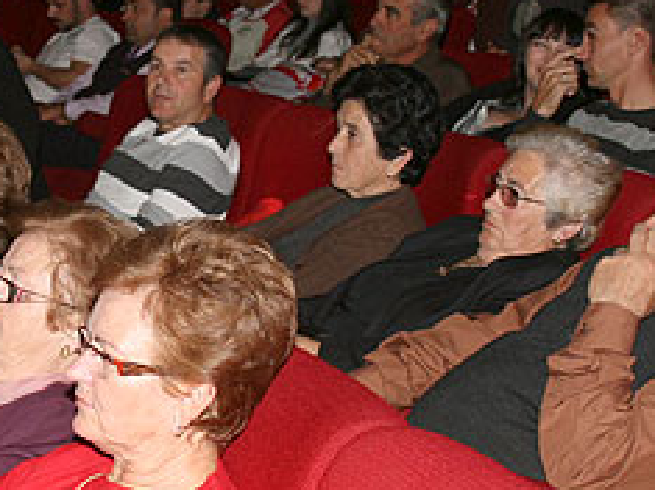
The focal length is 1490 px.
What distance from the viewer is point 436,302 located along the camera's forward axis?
111 inches

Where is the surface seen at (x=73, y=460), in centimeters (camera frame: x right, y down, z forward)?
(-31, 26, 178)

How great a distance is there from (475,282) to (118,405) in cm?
126

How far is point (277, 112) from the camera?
390cm

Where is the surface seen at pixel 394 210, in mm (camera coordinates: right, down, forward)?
(139, -74, 3227)

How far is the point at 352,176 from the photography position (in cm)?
330

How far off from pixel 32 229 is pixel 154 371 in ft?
1.87

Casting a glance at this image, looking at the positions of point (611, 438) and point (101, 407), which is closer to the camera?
point (101, 407)

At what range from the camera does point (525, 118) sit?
13.5ft

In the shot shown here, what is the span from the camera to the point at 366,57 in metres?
4.75

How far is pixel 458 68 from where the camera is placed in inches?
190

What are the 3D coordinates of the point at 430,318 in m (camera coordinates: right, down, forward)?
(0.19, 0.14, 2.79)

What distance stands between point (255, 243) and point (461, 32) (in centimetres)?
519

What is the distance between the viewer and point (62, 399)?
2.02 m

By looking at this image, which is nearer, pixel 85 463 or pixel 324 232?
pixel 85 463

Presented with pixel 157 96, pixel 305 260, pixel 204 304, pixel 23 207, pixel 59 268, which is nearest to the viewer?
pixel 204 304

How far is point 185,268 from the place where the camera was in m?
1.59

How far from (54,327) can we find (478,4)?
183 inches

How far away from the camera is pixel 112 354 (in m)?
1.58

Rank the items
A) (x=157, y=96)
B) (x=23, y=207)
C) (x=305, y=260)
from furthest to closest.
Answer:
(x=157, y=96)
(x=305, y=260)
(x=23, y=207)

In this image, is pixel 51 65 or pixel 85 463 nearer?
pixel 85 463

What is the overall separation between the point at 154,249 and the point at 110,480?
0.27m

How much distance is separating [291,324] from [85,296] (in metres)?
0.51
